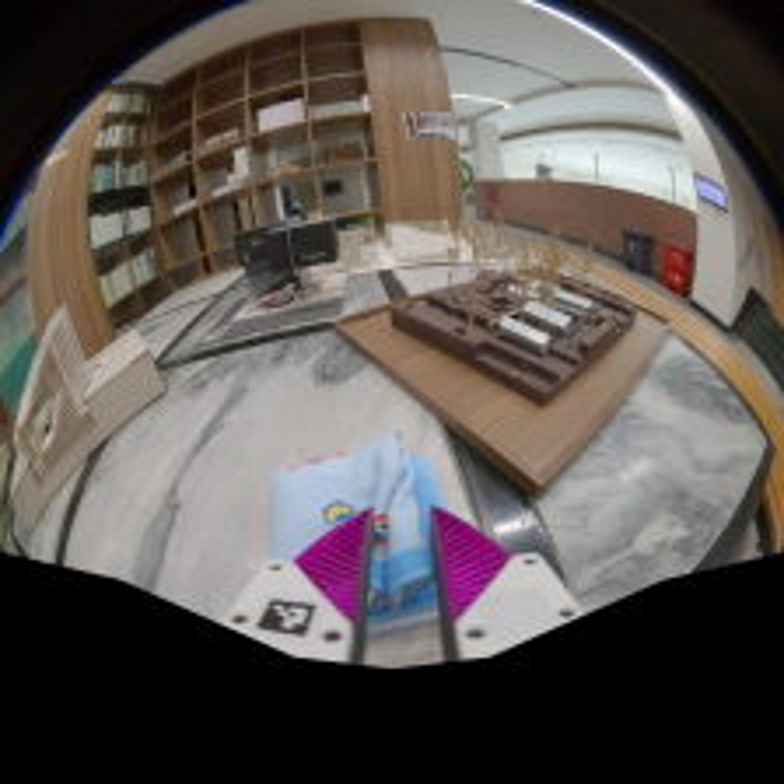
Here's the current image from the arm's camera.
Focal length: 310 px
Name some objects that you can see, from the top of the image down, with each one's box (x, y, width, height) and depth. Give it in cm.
- black monitor: [234, 220, 60, 78]; 71.3 cm
- black monitor: [290, 220, 50, 50]; 59.0 cm
- brown architectural model: [392, 256, 245, 150]; 37.5 cm
- brown wooden board: [336, 304, 332, 190]; 27.2 cm

